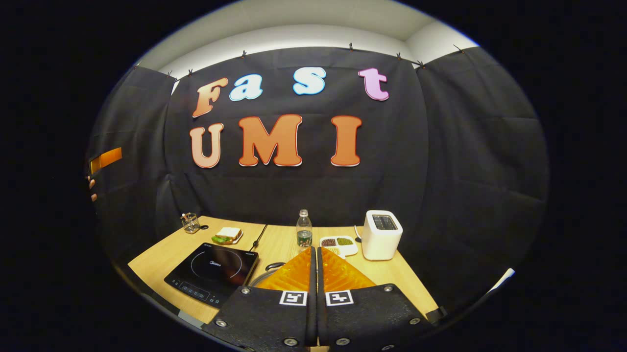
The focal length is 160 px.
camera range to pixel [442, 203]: 67.7 cm.
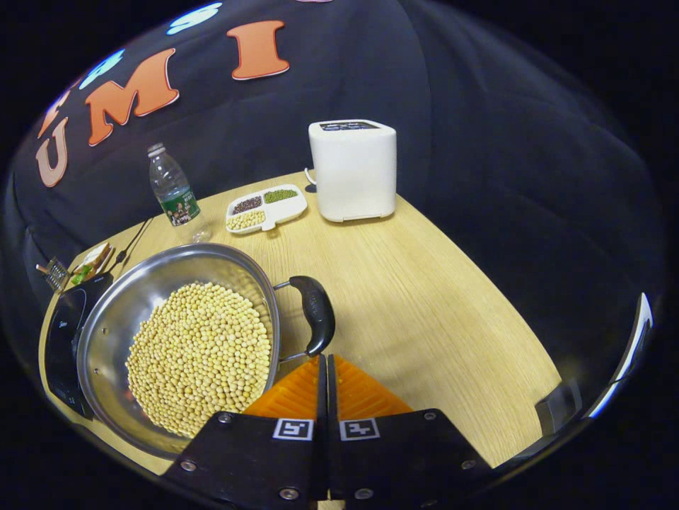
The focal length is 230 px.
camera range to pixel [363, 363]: 18.0 cm.
